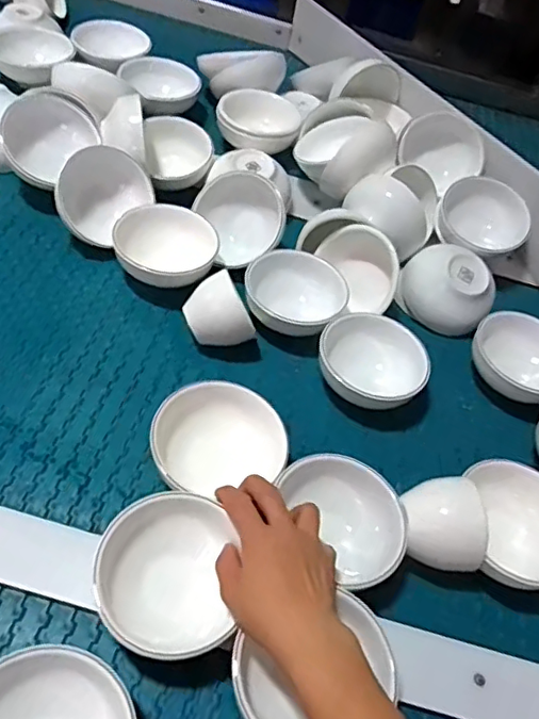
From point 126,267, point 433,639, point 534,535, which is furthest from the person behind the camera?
point 126,267

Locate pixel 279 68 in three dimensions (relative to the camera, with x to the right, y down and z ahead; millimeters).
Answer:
(14, -415, 861)

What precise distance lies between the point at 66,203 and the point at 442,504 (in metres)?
0.512

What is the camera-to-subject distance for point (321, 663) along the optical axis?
35.8 centimetres

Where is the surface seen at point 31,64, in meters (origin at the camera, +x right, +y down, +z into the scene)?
(-0.341, -0.423, 0.860)

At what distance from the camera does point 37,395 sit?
1.843 ft

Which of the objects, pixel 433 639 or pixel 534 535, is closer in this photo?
pixel 433 639

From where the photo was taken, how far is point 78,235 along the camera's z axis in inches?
27.33

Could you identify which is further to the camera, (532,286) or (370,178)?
(532,286)

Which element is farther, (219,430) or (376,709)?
(219,430)

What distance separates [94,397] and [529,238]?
596mm

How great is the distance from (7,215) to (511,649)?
687 millimetres

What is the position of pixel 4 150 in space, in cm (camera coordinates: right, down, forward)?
(-31.2, -24.6, 70.5)

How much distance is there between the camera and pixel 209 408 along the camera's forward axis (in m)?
0.546

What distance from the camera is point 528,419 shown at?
651mm

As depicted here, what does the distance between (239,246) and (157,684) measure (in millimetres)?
473

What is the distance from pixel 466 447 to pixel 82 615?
15.42 inches

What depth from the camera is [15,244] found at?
0.682 meters

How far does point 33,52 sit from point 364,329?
637 millimetres

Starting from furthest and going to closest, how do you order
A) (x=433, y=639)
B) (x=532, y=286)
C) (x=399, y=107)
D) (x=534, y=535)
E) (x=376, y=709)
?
(x=399, y=107)
(x=532, y=286)
(x=534, y=535)
(x=433, y=639)
(x=376, y=709)

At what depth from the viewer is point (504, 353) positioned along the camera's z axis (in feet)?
2.282

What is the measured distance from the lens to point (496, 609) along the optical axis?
1.671 ft

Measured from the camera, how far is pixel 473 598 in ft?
1.681
